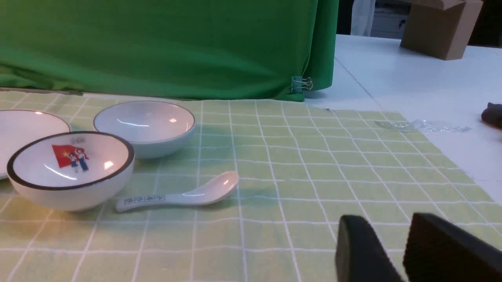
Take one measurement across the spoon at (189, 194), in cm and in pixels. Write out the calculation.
Real size ≈ 12.2 cm
Opposite edges: (120, 212), (237, 183)
Size in pixels = √((237 - 120)² + (212 - 183)²) = 121 px
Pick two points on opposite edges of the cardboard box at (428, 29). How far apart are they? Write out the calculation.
Real size ≈ 18.2 cm
Opposite edges: (405, 29), (472, 29)
Size in pixels = 472 - 405 = 67 px
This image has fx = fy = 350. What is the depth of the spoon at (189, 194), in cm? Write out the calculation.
Depth = focal length · real size / size in pixels = 350 · 12.2 / 121 = 35.3 cm
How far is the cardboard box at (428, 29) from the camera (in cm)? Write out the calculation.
Depth = focal length · real size / size in pixels = 350 · 18.2 / 67 = 95.1 cm
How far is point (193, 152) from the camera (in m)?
0.473
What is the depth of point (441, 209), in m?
0.402
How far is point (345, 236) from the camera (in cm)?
9.7
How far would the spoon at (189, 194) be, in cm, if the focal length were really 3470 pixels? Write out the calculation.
Depth = focal length · real size / size in pixels = 3470 · 12.2 / 121 = 349.9 cm
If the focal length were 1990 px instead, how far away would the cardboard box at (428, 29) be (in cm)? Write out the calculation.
Depth = focal length · real size / size in pixels = 1990 · 18.2 / 67 = 540.6 cm
